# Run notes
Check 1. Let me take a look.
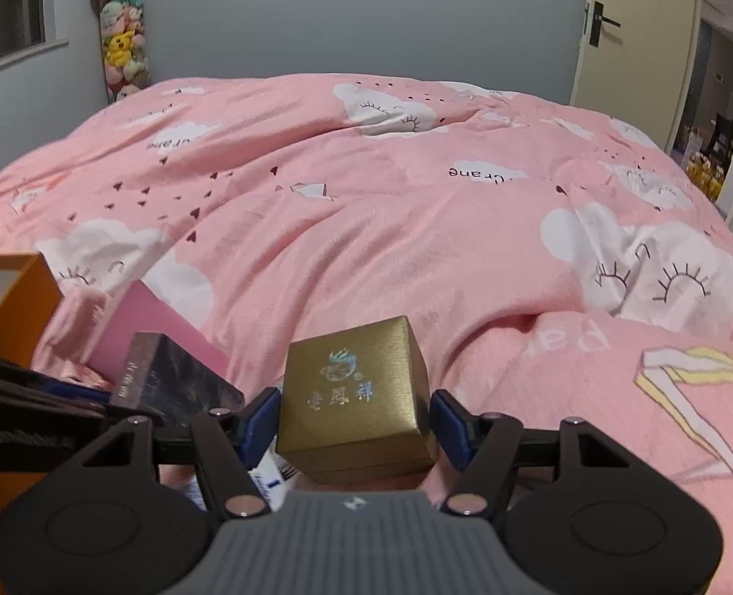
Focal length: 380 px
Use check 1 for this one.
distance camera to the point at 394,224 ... 29.8 cm
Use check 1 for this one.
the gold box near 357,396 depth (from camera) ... 13.0 cm
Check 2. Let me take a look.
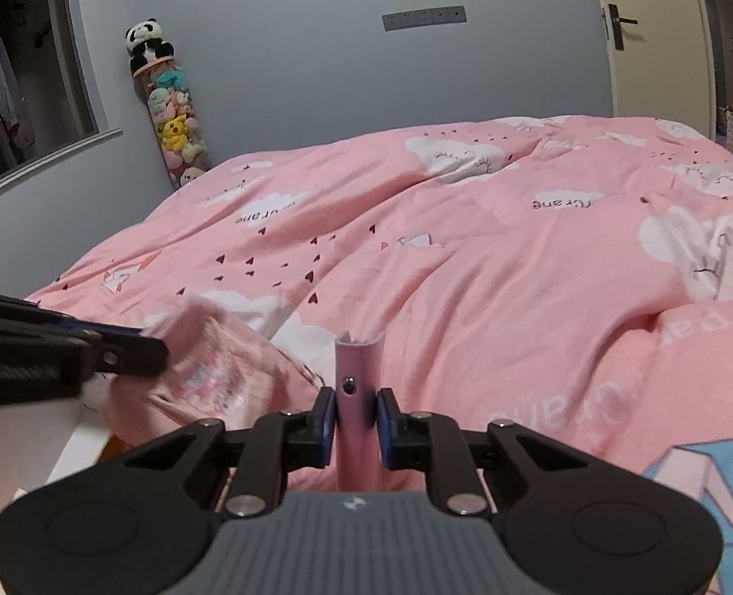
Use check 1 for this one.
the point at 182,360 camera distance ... 19.8 cm
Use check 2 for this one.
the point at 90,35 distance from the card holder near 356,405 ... 239.9 cm
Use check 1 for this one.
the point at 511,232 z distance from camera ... 26.3 cm
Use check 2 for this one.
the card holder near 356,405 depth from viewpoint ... 12.8 cm
